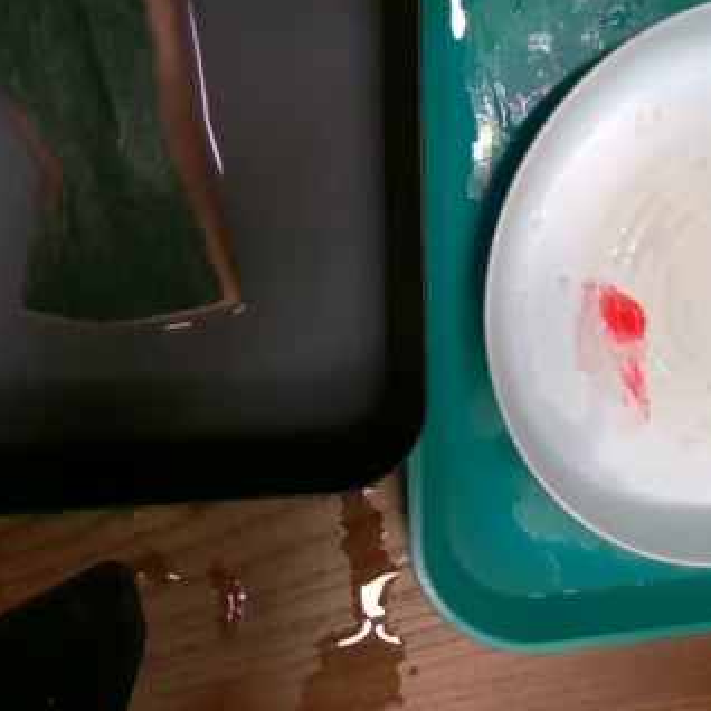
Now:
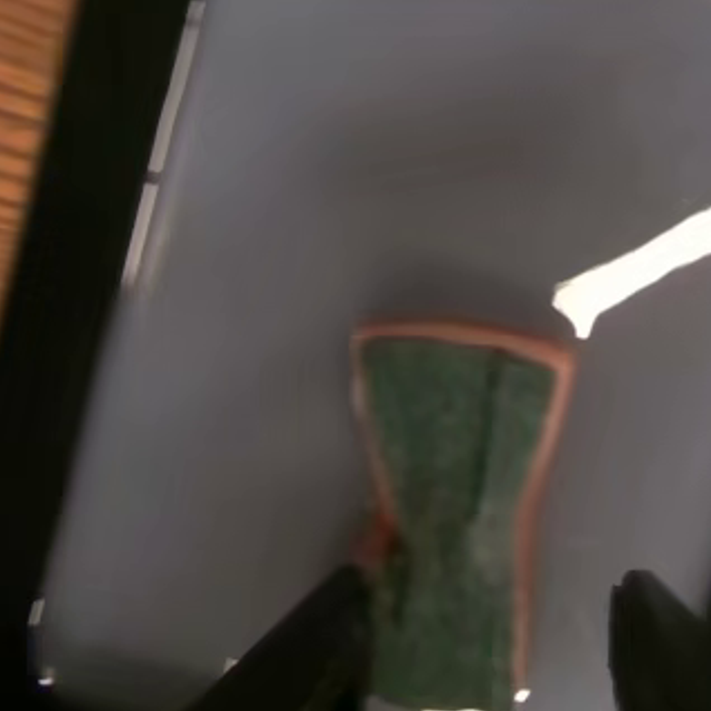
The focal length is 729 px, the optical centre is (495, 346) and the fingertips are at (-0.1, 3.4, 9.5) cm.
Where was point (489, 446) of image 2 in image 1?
[97, 49]
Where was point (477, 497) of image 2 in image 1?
[108, 105]
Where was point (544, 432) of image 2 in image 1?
[154, 32]
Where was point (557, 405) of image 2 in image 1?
[156, 3]
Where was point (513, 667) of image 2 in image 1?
[212, 263]
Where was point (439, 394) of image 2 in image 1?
[22, 5]
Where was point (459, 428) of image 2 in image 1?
[55, 33]
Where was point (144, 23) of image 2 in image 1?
out of view
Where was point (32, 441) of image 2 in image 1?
out of view
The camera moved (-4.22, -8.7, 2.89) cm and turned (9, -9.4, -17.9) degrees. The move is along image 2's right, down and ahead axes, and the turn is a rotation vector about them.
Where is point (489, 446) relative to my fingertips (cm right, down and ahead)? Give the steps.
Same point in image 1: (97, 49)
Lens distortion: small
With the camera's turn undone = (97, 49) rotated by (-9, 9.4, 17.9) degrees = (335, 111)
Disparity in y = 111 − 446 = -335 px
Pixels from centre = 111 − 346 = -235 px
Depth = (focal length × move down − pixels from centre × move ahead) ÷ disparity = (729 × (-8.7) − (-235) × 2.89) ÷ (-335) = (-6342.3 − (-679.15)) ÷ (-335) = -5663.15 ÷ (-335) = 16.9 cm
Right of the camera = (x − centre x) × depth ÷ focal length = (489 − 495) × 16.9 ÷ 729 = -0.1 cm
Down from the camera = (y − centre y) × depth ÷ focal length = (446 − 346) × 16.9 ÷ 729 = 2.3 cm
Offset = (right, down, depth) − fingertips = (-0.1, 2.3, 16.9) − (-0.1, 3.4, 9.5) = (0.0, -1.1, 7.4) cm
Between the fingers? no
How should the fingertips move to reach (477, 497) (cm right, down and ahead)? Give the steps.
Same point in image 1: (108, 105)
Lens distortion: small
With the camera's turn undone = (108, 105) rotated by (-9, 9.4, 17.9) degrees = (327, 158)
Disparity in y = 158 − 497 = -339 px
Pixels from centre = 158 − 346 = -188 px
Depth = (focal length × move down − pixels from centre × move ahead) ÷ disparity = (729 × (-8.7) − (-188) × 2.89) ÷ (-339) = (-6342.3 − (-543.32)) ÷ (-339) = -5798.98 ÷ (-339) = 17.1 cm
Right of the camera = (x − centre x) × depth ÷ focal length = (477 − 495) × 17.1 ÷ 729 = -0.4 cm
Down from the camera = (y − centre y) × depth ÷ focal length = (497 − 346) × 17.1 ÷ 729 = 3.5 cm
Offset = (right, down, depth) − fingertips = (-0.4, 3.5, 17.1) − (-0.1, 3.4, 9.5) = (-0.3, 0.1, 7.6) cm
Between the fingers? no
